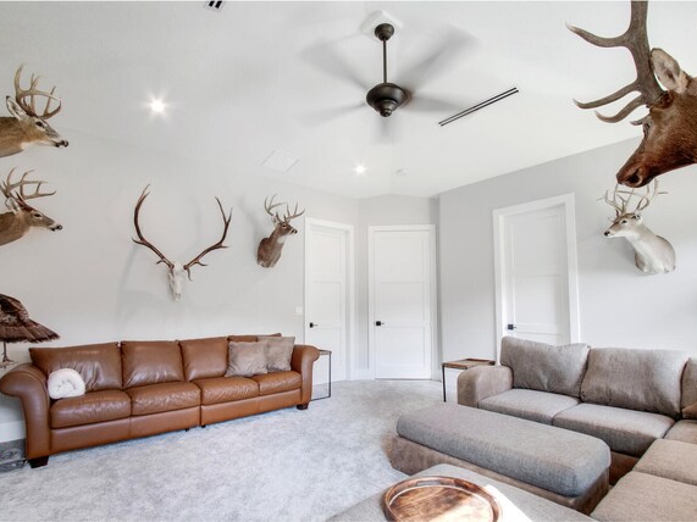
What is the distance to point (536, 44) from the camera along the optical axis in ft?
8.50

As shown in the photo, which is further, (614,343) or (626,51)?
(614,343)

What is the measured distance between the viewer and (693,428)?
2.19m

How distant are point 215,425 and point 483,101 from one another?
391 centimetres

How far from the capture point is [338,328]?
18.7ft

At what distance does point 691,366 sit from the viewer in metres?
2.53

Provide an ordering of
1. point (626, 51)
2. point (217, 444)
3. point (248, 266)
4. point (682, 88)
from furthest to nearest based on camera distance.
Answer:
point (248, 266) > point (217, 444) > point (626, 51) > point (682, 88)

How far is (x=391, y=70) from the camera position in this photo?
2.98 m

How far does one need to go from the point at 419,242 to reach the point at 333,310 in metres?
1.70

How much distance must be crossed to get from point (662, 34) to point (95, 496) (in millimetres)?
4620

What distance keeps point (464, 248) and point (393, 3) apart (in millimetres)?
3356

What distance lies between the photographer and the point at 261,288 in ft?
16.1

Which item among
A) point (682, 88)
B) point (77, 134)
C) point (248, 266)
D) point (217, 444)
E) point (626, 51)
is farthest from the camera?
point (248, 266)

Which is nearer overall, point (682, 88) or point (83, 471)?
point (682, 88)

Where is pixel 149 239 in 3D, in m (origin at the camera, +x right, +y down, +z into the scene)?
(-2.13, -0.23, 4.08)

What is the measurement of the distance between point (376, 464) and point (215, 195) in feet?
11.4

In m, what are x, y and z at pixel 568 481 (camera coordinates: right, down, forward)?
(1.05, 1.05, 1.75)

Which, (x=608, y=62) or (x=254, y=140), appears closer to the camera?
(x=608, y=62)

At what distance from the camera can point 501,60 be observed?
2.77m

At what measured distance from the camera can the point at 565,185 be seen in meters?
4.04

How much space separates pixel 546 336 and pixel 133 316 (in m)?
4.52

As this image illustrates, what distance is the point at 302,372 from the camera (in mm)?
4110

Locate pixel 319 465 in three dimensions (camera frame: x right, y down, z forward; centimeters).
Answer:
(-21, 148, 271)
